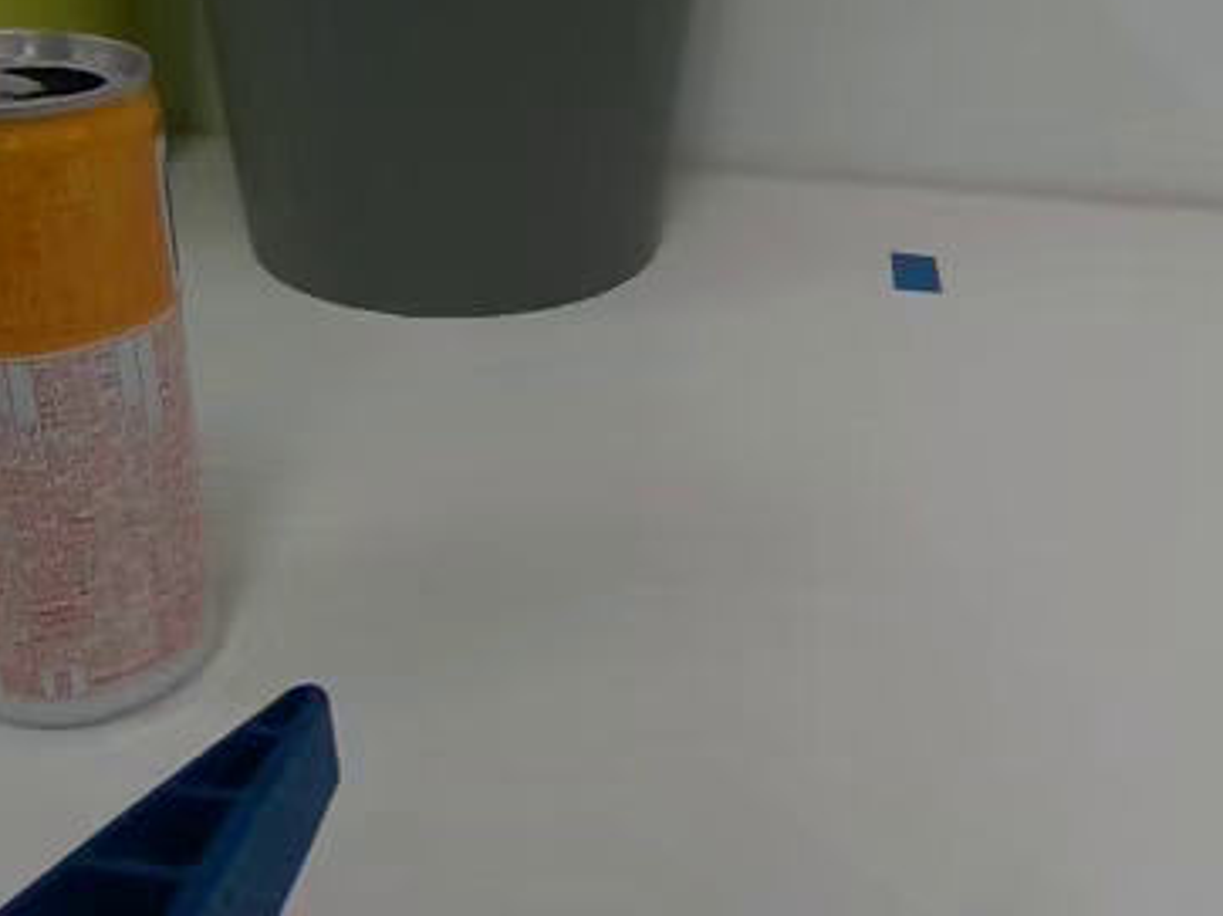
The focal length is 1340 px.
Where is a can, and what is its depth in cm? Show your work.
Pixel: (96, 562)
Opposite edges: (97, 38), (97, 718)
Size in pixels = 718 − 38 = 680 px
True size ≈ 13.6 cm
Depth = focal length × true size / size in pixels = 1340 × 13.6 / 680 = 26.8 cm
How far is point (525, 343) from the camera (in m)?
0.450
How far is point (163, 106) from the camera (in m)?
0.601
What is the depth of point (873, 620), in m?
0.330
